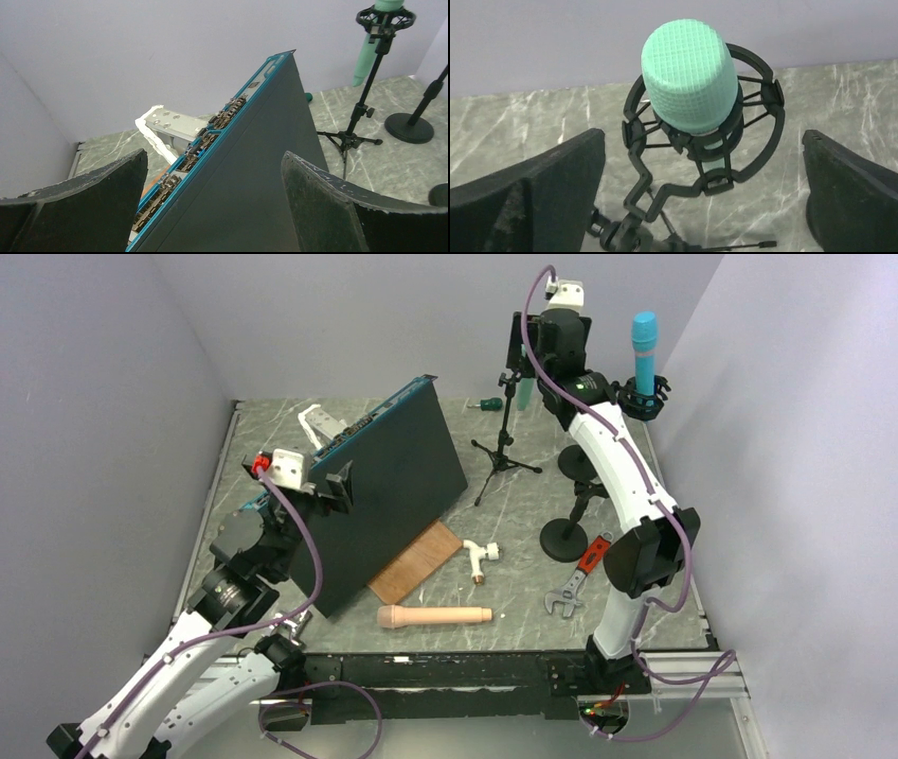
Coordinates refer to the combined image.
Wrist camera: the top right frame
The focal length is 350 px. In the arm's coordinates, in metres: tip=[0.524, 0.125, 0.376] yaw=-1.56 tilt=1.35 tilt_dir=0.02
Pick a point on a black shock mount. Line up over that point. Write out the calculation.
Black shock mount: at (722, 142)
Going straight down, the gripper lands at: (713, 171)
Error right in the image ~ 0.006 m
Error up in the image ~ 0.014 m
Image right, in the arm's axes = (cos(yaw), sin(yaw)) = (cos(-1.56), sin(-1.56)) = (0.011, -1.000)
Image up, in the arm's axes = (-sin(yaw), cos(yaw)) = (1.000, 0.011)
Move = error right * image right + error up * image up = 0.006 * (0.011, -1.000) + 0.014 * (1.000, 0.011) = (0.014, -0.006) m
New position = tip + move = (0.524, 0.125) + (0.014, -0.006) = (0.538, 0.119) m
Length of the move = sqrt(0.014**2 + (-0.006)**2) = 0.015 m
Lined up before the move (within 0.02 m)? 0.015 < 0.02, so yes
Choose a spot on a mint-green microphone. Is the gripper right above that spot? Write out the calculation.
Mint-green microphone: at (691, 74)
Going straight down, the gripper lands at: (713, 171)
Error right in the image ~ -0.003 m
Error up in the image ~ 0.020 m
Image right, in the arm's axes = (cos(yaw), sin(yaw)) = (cos(-1.56), sin(-1.56)) = (0.011, -1.000)
Image up, in the arm's axes = (-sin(yaw), cos(yaw)) = (1.000, 0.011)
Move = error right * image right + error up * image up = -0.003 * (0.011, -1.000) + 0.020 * (1.000, 0.011) = (0.020, 0.003) m
New position = tip + move = (0.524, 0.125) + (0.020, 0.003) = (0.544, 0.128) m
Length of the move = sqrt(0.020**2 + 0.003**2) = 0.02022 m
Lined up (within 0.02 m)? 0.02022 >= 0.02, so no
